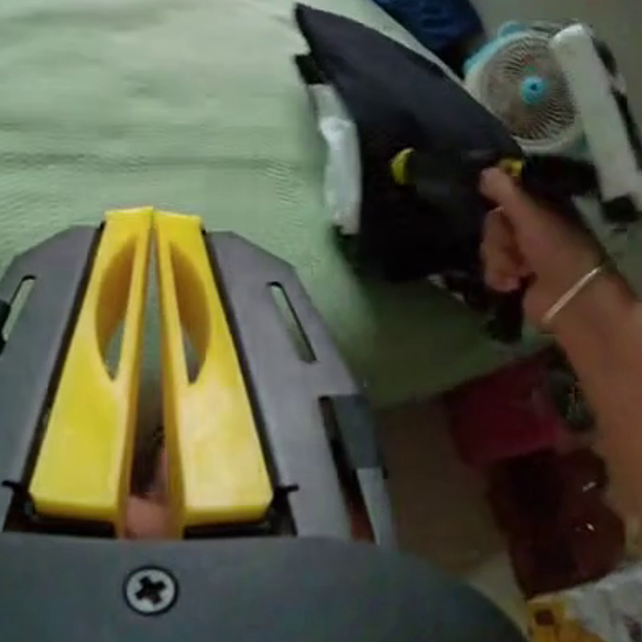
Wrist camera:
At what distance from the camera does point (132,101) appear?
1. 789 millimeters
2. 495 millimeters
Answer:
2
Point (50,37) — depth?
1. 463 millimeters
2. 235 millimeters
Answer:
1
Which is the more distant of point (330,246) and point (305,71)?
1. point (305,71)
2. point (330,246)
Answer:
1
